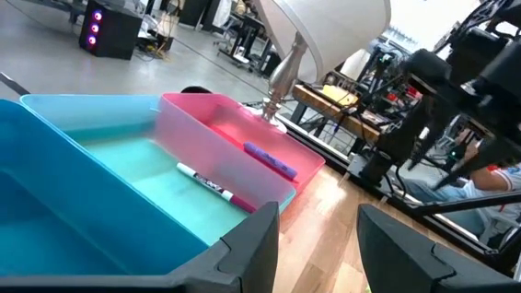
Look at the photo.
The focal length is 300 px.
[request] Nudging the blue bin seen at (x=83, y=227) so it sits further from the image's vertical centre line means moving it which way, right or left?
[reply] Left.
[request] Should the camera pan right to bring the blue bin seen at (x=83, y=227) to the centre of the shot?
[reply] No.
